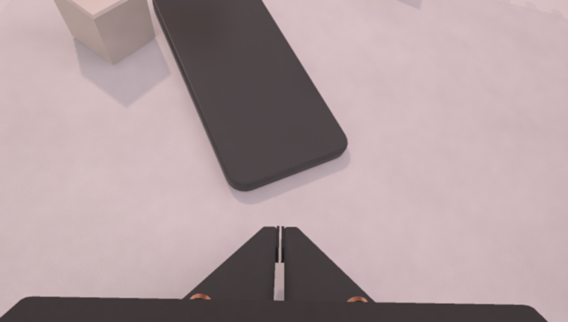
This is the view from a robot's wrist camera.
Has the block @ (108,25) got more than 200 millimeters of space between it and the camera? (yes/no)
No.
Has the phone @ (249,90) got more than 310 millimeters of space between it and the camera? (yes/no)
No.
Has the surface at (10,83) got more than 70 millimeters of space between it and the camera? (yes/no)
Yes.
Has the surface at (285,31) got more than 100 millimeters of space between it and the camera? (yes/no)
Yes.
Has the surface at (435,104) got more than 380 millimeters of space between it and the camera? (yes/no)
No.
